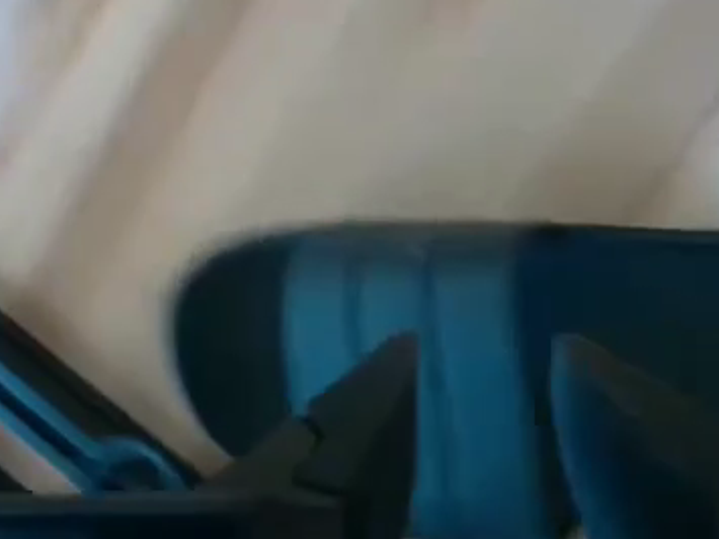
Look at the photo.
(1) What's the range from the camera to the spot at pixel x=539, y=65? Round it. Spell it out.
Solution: eight inches
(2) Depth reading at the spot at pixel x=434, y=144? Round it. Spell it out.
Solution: eight inches
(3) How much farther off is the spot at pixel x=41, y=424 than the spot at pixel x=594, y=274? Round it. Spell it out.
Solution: three inches
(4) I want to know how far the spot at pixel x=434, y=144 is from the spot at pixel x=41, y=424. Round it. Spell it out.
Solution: six inches
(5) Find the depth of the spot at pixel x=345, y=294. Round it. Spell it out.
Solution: six inches
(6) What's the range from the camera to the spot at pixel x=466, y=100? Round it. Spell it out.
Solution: eight inches
